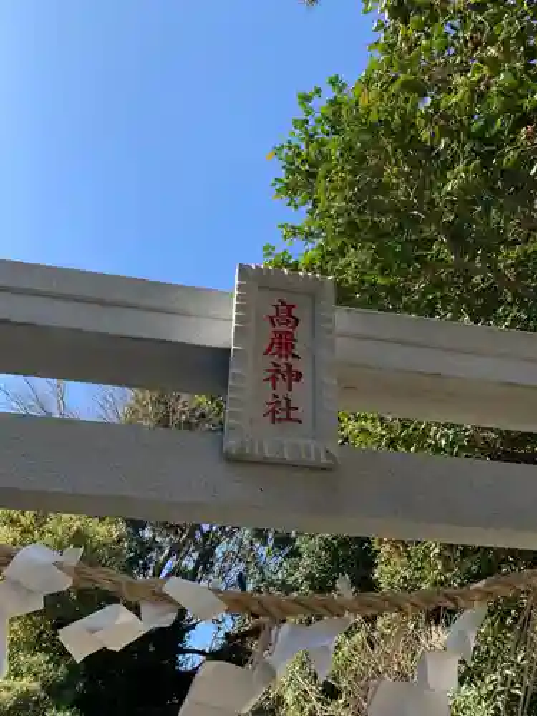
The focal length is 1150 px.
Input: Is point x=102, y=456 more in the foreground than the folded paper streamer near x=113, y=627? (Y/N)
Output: N
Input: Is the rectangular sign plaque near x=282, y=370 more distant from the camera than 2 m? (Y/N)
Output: Y
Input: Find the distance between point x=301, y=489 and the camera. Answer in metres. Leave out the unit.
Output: 3.16
